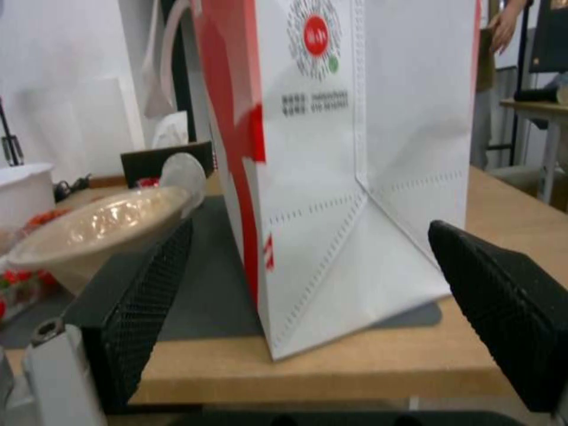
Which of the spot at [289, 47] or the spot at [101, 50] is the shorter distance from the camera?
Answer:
the spot at [289, 47]
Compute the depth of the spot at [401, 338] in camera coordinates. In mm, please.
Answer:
229 mm
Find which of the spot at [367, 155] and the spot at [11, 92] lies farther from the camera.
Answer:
the spot at [11, 92]
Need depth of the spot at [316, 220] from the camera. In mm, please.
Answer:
215 mm
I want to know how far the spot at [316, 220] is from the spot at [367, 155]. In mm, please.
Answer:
55 mm
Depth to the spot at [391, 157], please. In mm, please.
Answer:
225 mm
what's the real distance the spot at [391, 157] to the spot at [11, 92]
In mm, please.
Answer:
1119 mm
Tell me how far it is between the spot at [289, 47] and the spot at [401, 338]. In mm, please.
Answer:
185 mm
